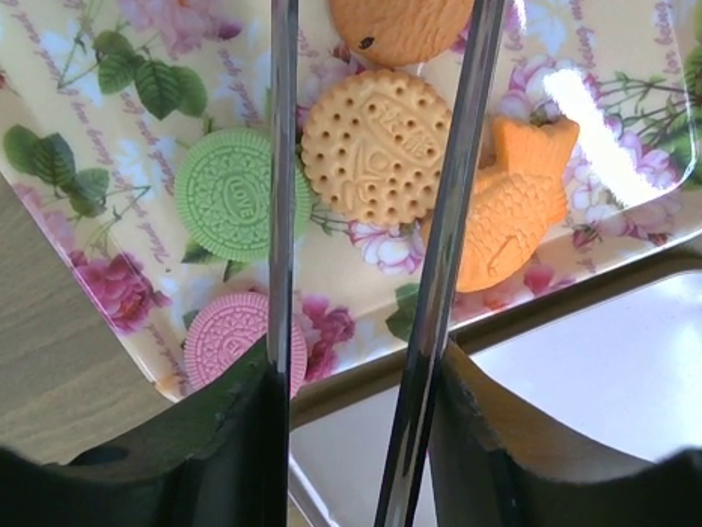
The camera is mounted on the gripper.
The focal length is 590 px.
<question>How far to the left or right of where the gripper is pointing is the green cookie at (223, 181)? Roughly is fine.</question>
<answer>left: 4 centimetres</answer>
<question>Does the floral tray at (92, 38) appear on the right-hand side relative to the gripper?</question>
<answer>no</answer>
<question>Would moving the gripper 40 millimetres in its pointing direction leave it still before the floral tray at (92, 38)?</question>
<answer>yes</answer>
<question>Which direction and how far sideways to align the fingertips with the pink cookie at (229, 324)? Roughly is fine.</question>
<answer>left: 4 centimetres</answer>
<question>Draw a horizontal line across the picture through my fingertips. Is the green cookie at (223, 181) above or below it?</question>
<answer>above</answer>
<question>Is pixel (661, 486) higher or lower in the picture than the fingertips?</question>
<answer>lower</answer>
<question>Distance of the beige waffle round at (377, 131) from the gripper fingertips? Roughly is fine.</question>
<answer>7 centimetres</answer>
